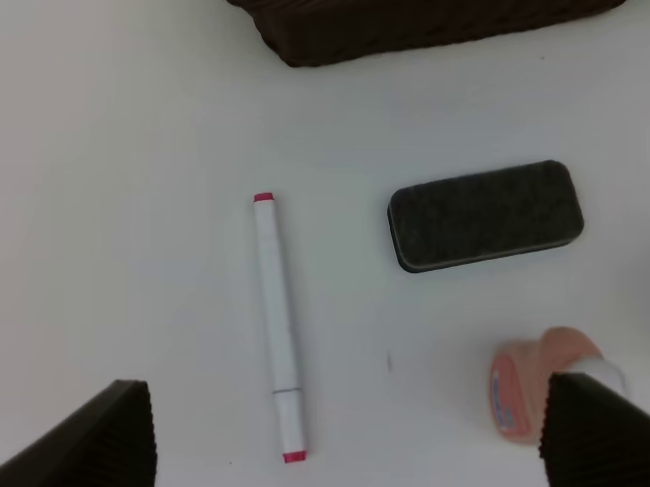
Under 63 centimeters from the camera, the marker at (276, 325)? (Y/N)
Y

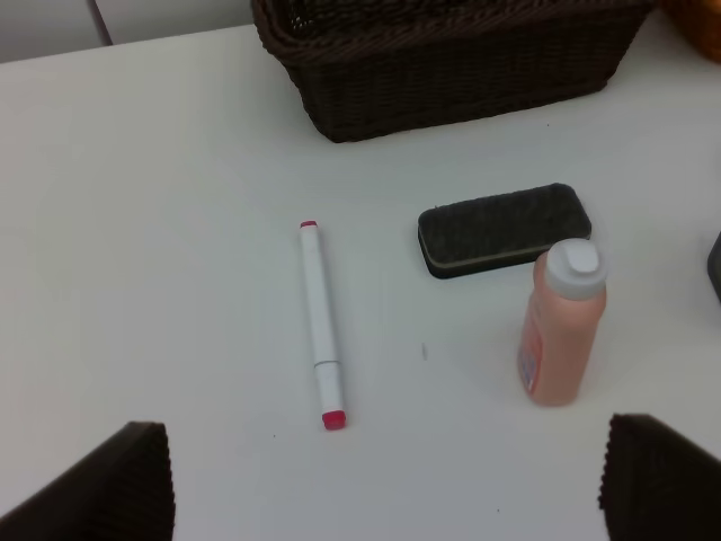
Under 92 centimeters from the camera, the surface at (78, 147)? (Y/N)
Y

